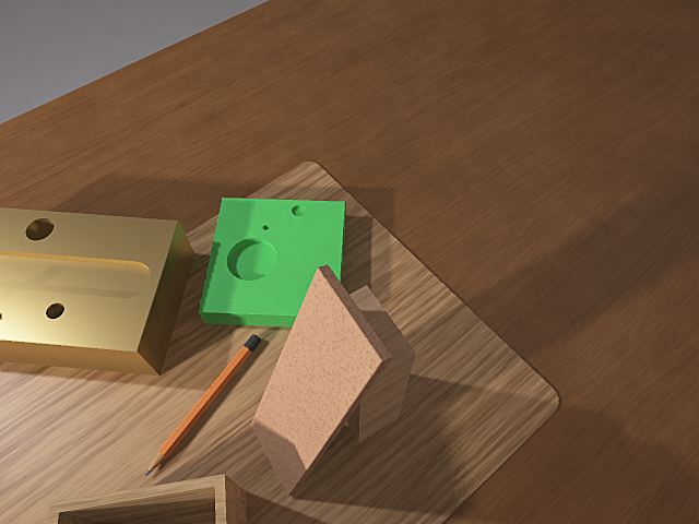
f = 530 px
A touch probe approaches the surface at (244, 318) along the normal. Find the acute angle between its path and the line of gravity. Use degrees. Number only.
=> 88
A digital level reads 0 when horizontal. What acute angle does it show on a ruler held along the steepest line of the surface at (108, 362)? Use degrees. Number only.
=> 90
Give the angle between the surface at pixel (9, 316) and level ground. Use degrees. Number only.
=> 0
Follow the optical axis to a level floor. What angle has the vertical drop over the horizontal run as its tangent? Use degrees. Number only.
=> 59
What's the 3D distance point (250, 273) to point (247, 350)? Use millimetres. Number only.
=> 66
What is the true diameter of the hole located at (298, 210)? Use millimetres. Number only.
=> 12
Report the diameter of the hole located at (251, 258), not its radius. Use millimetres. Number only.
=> 42
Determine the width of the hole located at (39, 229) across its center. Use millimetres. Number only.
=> 22
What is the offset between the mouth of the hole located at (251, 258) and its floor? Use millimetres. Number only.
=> 7
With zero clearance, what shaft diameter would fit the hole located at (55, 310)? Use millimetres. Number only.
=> 13
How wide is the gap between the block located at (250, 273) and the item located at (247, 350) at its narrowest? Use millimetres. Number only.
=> 10
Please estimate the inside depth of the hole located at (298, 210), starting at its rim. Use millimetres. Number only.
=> 3
